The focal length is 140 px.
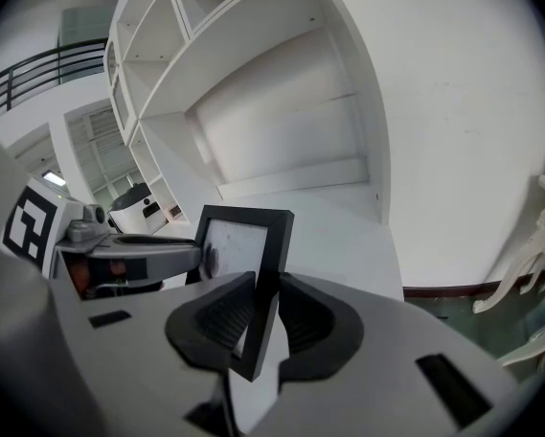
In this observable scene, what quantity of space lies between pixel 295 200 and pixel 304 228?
15.8cm

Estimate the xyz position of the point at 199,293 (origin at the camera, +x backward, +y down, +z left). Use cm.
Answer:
(-7.1, 4.3, 4.0)

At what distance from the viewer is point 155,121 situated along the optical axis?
16.38 inches

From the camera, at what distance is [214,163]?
0.729 m

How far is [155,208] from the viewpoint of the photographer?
3.299 feet

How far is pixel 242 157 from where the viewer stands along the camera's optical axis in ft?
2.031

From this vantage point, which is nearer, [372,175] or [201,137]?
[372,175]

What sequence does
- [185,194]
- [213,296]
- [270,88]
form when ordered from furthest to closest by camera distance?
[185,194] → [270,88] → [213,296]

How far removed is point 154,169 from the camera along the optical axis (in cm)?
62.6

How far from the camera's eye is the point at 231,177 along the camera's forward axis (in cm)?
72.8

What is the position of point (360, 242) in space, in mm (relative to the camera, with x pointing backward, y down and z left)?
(-244, 47, -162)

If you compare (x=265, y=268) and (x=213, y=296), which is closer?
(x=213, y=296)

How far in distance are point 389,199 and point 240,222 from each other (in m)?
0.259

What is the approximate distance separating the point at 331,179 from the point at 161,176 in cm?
67.4

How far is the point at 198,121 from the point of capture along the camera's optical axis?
0.603m

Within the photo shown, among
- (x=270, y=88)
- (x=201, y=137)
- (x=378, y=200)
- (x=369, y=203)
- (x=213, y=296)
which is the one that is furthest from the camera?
(x=201, y=137)

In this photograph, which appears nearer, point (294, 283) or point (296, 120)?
point (294, 283)

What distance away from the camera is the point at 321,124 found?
1.304ft

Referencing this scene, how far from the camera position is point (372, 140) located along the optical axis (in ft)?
0.823

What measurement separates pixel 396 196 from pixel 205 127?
31.96 inches

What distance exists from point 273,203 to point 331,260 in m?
0.311

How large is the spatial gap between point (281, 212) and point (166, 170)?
61.0 centimetres

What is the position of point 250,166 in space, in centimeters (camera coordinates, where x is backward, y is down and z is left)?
(-62.8, -23.8, 10.1)
